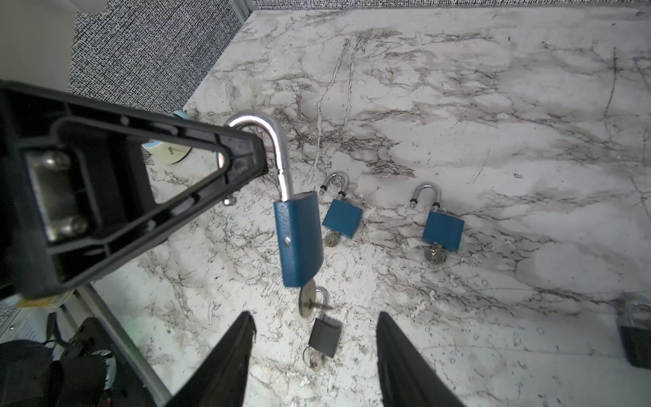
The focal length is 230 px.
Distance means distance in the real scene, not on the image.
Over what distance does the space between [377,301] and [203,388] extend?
23.9 cm

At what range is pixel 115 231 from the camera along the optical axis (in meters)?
0.09

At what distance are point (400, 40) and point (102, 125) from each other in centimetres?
47.1

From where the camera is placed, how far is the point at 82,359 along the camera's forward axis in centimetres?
30.6

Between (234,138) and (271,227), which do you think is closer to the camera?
(234,138)

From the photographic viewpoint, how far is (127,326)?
0.36 metres

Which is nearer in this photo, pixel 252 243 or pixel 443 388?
pixel 443 388

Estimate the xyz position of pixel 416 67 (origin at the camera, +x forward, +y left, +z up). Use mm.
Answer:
(379, -168, 200)

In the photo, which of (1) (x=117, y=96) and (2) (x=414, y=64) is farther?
(1) (x=117, y=96)

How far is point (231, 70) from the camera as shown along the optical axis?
0.55 meters

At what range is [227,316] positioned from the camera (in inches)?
12.37

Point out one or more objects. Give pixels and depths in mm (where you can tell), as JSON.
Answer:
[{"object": "silver key", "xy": [307, 299]}, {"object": "blue padlock", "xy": [299, 243], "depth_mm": 94}]

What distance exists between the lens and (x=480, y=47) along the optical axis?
13.99 inches

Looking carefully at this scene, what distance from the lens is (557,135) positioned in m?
0.27

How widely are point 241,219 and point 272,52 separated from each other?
1.250ft

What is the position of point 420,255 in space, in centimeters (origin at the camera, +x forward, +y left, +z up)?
(26.9, -12.4, -6.7)

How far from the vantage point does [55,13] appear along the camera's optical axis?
0.314 feet

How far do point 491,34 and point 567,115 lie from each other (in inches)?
6.66
